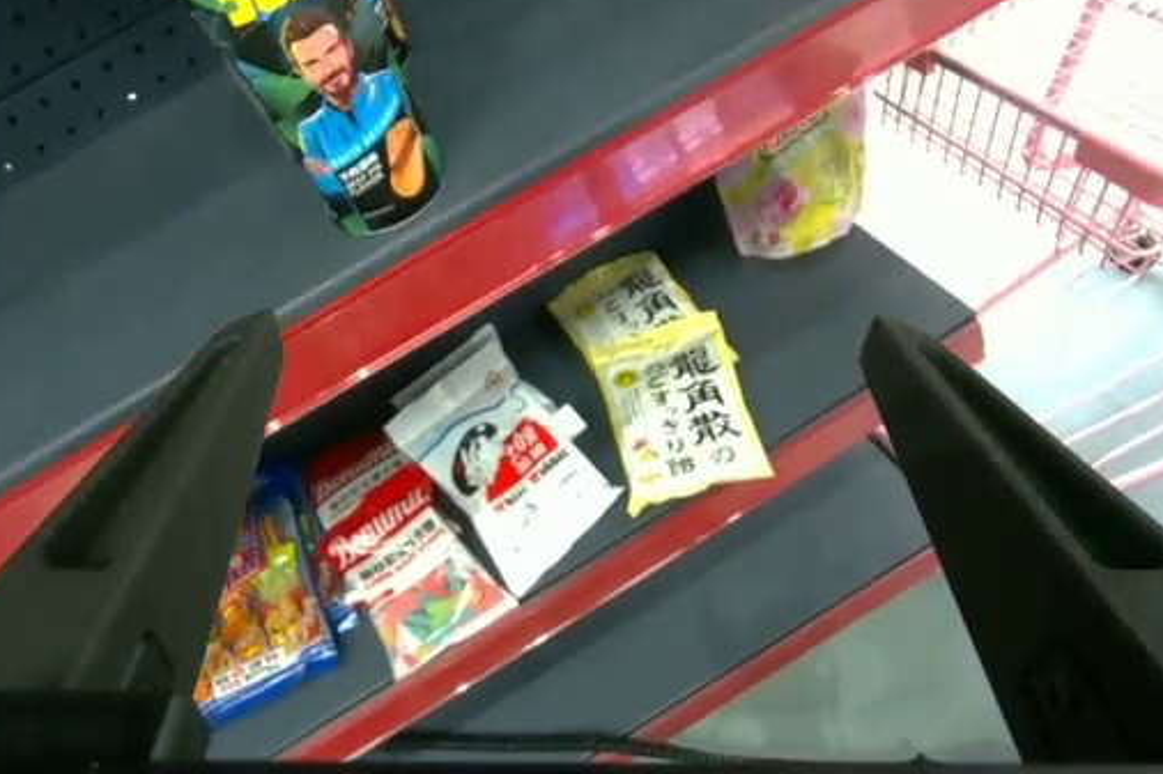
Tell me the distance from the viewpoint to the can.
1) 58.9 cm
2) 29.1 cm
2) 29.1 cm
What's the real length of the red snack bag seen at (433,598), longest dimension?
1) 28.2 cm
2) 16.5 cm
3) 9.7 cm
2) 16.5 cm
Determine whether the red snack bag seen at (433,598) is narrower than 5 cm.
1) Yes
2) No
2) No
